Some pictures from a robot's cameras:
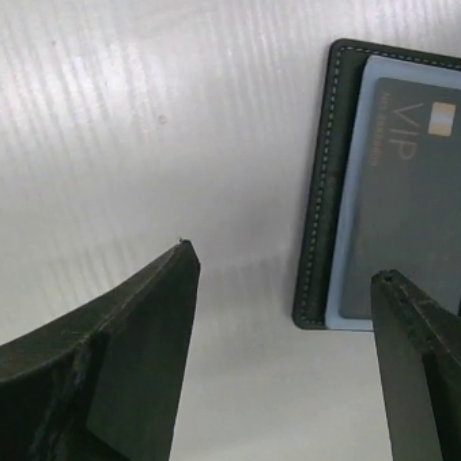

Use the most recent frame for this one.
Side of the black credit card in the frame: right.
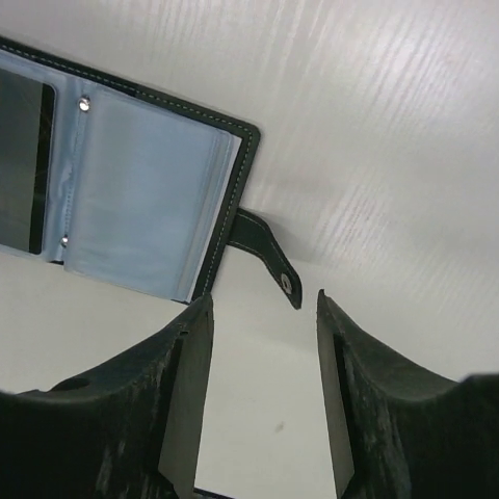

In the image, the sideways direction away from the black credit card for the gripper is right.
